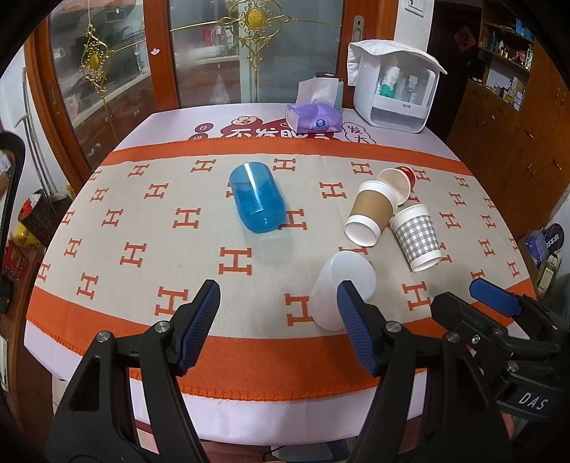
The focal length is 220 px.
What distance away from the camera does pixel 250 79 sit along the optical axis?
67.9 centimetres

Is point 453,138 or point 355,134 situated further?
point 453,138

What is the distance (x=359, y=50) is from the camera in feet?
1.694

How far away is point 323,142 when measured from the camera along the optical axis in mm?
521

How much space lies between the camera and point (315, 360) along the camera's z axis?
215 mm

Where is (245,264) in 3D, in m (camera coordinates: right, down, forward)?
(-0.046, 0.057, 0.297)

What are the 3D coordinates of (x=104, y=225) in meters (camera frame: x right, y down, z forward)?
(-0.338, 0.004, 0.324)

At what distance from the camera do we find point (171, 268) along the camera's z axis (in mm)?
284

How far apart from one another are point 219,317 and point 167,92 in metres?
0.809

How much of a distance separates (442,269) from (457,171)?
42.0cm

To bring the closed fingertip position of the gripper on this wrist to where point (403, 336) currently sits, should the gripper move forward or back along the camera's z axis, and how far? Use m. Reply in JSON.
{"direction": "back", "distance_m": 0.064}

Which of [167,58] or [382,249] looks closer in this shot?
[382,249]

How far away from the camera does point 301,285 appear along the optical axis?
11.03 inches

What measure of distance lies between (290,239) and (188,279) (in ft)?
0.518

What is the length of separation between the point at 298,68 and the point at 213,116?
14.06 inches

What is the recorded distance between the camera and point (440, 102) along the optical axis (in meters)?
1.524

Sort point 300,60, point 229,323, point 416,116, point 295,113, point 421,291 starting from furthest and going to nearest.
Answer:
point 300,60, point 416,116, point 295,113, point 421,291, point 229,323

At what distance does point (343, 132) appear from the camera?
571 mm

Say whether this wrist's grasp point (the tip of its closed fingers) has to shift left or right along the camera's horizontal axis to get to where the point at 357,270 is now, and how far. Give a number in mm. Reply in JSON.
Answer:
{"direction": "right", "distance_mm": 74}

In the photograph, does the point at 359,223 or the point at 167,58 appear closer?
the point at 359,223

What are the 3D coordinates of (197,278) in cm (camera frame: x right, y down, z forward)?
(-11.2, 7.5, 27.8)

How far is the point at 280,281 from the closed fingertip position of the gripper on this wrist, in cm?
15.7

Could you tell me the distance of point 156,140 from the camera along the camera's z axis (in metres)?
0.525

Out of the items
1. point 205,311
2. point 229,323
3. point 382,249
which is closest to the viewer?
point 205,311

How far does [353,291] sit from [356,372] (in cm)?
18.1

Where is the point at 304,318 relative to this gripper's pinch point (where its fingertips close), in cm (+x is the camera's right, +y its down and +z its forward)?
(3.1, 8.1, 12.0)
